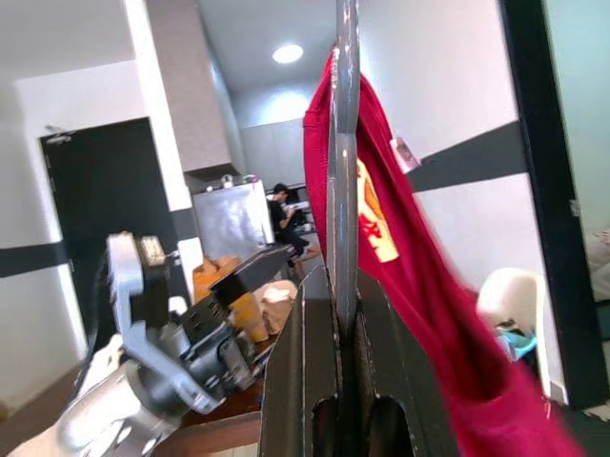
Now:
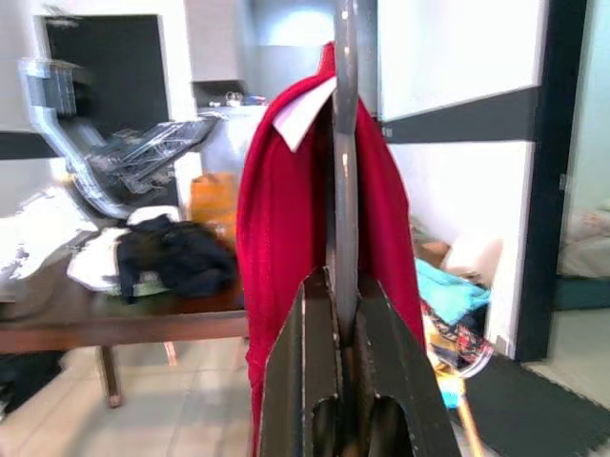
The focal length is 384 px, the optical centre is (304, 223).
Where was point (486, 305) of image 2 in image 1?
[533, 351]
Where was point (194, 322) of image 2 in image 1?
[216, 430]
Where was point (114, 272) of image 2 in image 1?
hidden
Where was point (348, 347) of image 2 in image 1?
on the gripper
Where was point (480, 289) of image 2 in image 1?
[520, 337]
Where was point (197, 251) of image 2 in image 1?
hidden
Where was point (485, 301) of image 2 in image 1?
[529, 347]
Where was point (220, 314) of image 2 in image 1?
[244, 416]
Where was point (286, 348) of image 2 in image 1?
on the gripper
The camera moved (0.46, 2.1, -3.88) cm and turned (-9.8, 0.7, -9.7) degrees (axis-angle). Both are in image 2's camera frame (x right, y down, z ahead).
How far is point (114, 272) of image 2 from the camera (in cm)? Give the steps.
Same point in image 1: hidden, so can't triangulate
Depth by eye ≈ 81.5 cm
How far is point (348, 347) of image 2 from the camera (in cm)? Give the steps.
Same point in image 1: it moves with the camera, so can't triangulate
Depth by eye ≈ 7.9 cm
